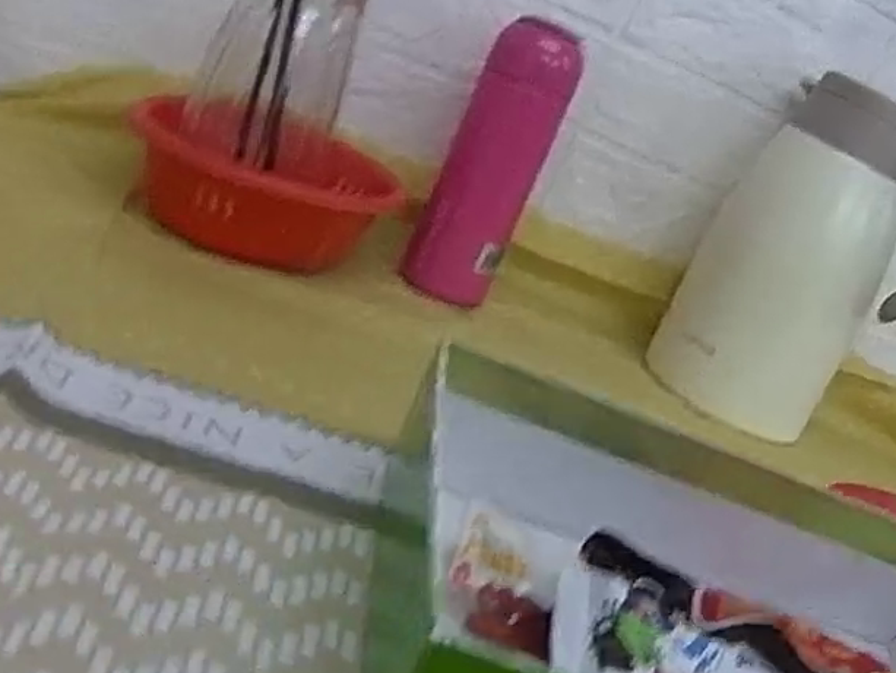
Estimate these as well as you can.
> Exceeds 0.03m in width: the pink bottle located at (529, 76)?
yes
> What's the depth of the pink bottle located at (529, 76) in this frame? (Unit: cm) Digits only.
67.0
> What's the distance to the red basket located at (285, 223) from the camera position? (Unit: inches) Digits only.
24.0
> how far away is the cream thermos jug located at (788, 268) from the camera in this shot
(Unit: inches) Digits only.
28.5
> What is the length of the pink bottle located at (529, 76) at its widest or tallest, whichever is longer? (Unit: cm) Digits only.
19.9
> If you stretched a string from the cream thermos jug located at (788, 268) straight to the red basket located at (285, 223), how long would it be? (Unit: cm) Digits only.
33.9
